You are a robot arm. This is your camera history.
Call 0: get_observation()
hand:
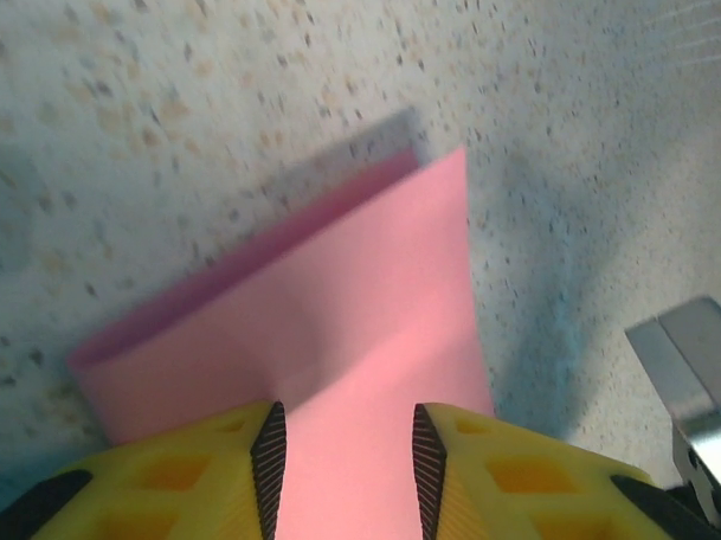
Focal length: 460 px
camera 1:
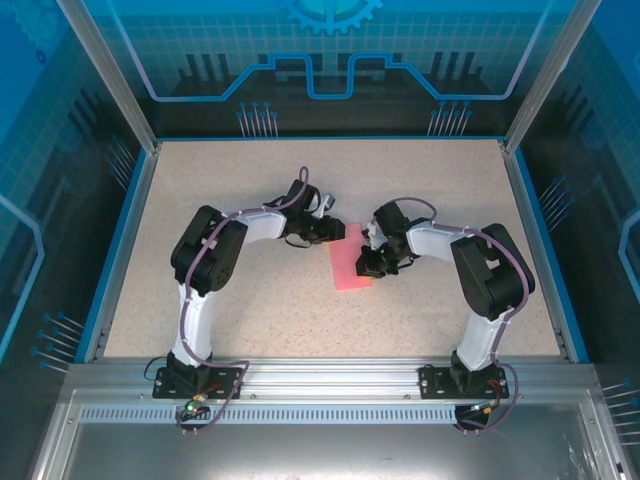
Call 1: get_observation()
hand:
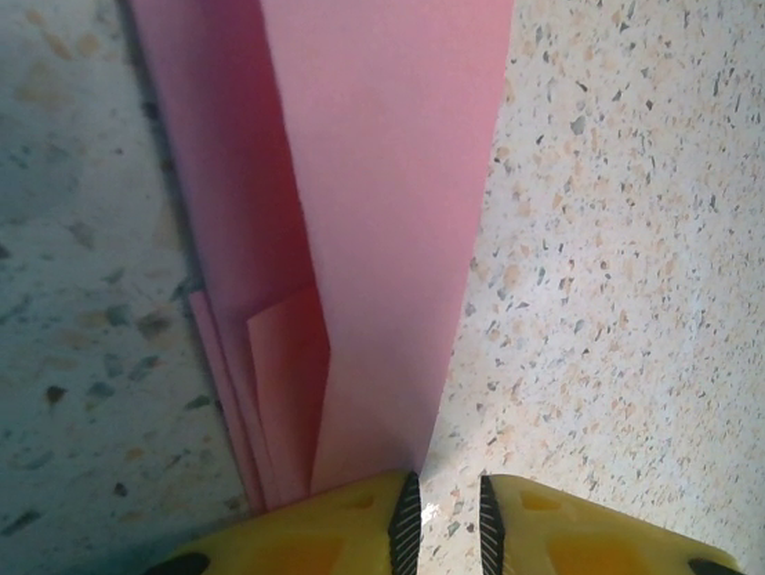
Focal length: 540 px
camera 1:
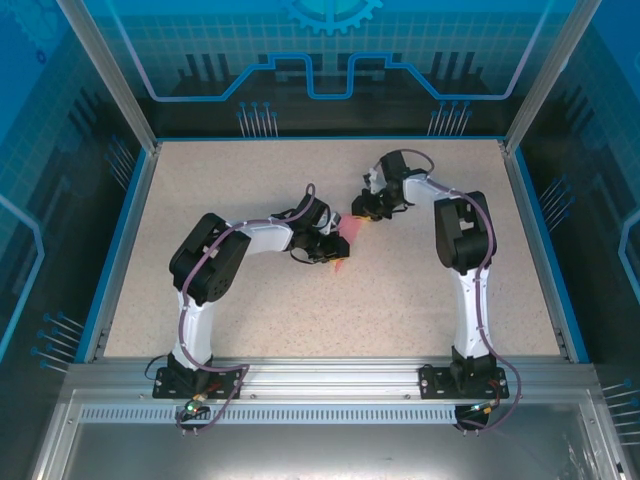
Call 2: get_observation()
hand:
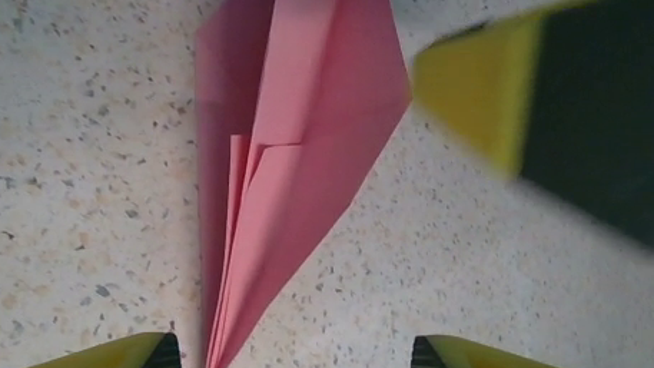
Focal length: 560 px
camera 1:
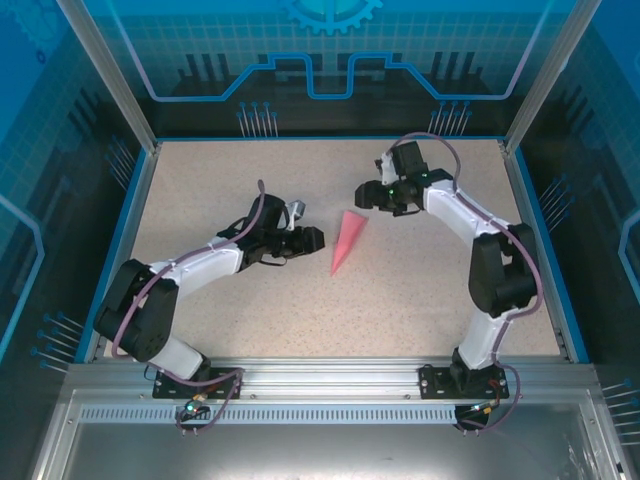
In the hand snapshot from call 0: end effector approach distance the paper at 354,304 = 0.027 m
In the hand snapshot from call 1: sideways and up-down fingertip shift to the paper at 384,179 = 0.009 m left / 0.054 m up
